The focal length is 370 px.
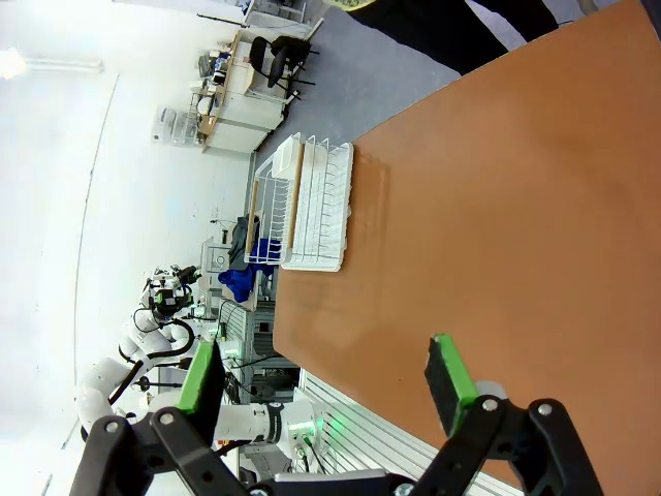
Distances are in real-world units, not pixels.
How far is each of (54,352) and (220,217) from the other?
343.3 centimetres

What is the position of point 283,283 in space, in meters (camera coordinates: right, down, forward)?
(-0.158, 0.095, 1.226)

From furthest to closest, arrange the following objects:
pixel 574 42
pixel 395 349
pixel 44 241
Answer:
pixel 44 241
pixel 395 349
pixel 574 42

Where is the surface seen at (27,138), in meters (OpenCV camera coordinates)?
(-4.736, -1.805, 4.231)

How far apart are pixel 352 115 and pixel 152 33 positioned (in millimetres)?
3712

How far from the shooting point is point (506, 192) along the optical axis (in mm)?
470

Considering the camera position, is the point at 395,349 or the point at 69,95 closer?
the point at 395,349

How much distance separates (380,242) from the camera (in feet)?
2.420

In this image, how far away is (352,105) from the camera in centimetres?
300.2

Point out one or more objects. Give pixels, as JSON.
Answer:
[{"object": "rack", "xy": [310, 207]}]

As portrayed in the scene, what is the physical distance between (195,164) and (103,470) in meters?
5.956

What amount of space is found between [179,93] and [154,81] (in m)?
0.492

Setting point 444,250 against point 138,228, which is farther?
point 138,228

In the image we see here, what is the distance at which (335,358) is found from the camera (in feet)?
2.785

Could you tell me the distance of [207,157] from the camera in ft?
18.206

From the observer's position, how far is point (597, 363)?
320 millimetres

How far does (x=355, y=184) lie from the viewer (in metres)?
0.860

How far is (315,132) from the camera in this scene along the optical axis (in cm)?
370.3
